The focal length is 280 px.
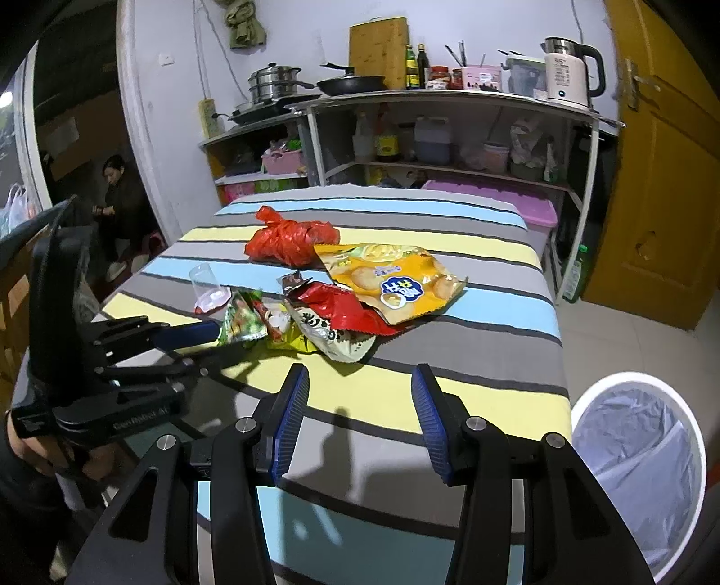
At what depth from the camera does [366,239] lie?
1.105ft

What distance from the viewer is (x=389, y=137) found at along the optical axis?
1070 millimetres

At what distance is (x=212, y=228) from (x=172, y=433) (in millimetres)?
401

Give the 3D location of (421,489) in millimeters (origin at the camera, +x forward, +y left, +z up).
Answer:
(122, -34, -101)

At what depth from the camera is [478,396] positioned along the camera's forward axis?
0.528 ft

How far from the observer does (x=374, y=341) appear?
0.686ft

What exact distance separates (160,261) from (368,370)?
1.397 ft

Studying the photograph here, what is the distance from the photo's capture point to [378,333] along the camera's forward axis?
195mm

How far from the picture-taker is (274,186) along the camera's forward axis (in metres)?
1.22

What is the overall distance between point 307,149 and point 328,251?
2.975ft

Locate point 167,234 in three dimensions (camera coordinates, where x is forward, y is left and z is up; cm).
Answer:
(123.0, 105.5, 37.6)

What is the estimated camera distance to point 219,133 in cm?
116.5

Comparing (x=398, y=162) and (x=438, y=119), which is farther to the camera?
(x=398, y=162)

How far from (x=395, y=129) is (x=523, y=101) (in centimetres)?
64.3

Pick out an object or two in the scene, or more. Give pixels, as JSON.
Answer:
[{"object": "white trash bin", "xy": [638, 472]}]

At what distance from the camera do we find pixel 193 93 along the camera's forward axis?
0.93 m

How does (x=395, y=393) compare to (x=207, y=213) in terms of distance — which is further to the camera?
(x=207, y=213)

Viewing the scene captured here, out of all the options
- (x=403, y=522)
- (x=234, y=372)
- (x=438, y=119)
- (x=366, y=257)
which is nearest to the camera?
(x=403, y=522)
